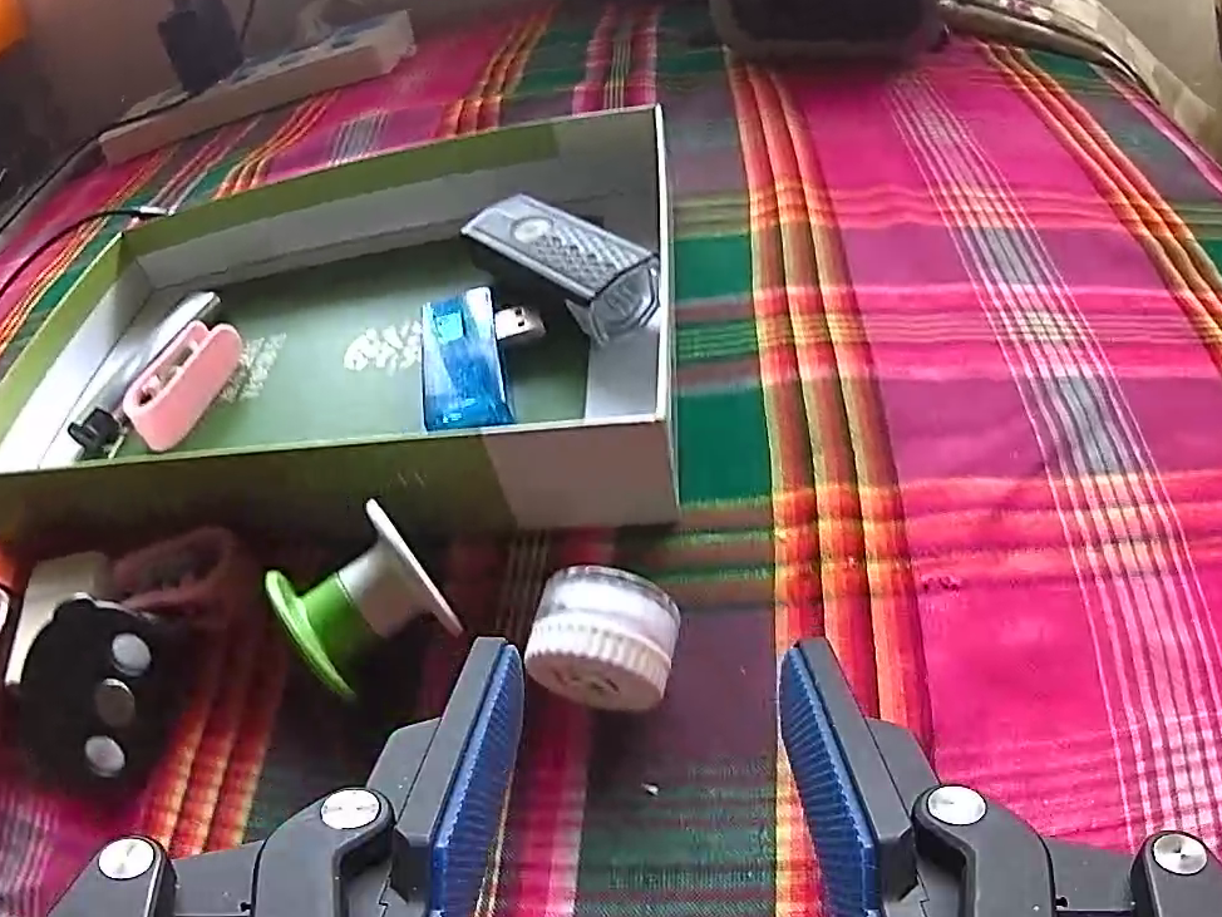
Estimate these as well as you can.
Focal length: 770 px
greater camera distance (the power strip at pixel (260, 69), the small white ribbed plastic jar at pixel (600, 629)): The power strip.
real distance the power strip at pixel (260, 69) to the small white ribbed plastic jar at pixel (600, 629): 51 cm.
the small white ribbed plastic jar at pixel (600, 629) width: 3 cm.
